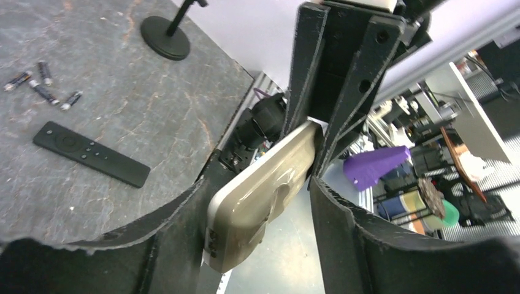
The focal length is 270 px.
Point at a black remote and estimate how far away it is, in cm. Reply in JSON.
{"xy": [58, 139], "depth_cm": 35.6}
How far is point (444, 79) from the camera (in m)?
0.823
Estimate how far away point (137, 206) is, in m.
0.401
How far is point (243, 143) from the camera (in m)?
0.601
